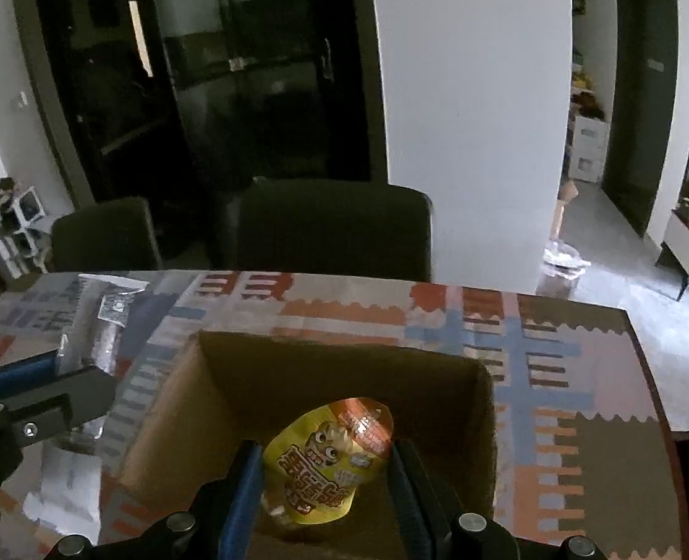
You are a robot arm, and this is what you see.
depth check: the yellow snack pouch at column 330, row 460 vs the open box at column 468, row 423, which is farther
open box
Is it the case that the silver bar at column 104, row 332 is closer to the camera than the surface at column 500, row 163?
yep
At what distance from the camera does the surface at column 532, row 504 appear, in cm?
28.9
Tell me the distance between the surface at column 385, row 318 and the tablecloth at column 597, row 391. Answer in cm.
30.5
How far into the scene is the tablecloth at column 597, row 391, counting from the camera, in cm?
38.6
